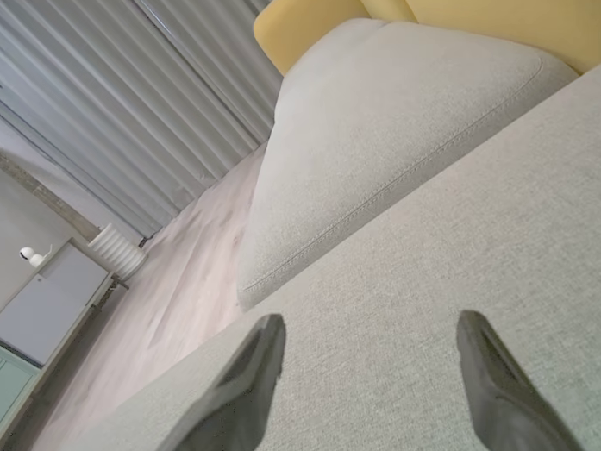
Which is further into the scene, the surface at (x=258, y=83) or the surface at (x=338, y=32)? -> the surface at (x=258, y=83)
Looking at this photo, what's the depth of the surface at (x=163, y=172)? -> 396 cm
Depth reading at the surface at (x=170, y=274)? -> 260 cm
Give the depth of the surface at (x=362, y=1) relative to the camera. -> 245 cm
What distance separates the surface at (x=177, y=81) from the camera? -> 366 cm
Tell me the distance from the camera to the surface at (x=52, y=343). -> 242 cm
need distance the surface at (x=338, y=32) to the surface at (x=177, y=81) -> 183 cm
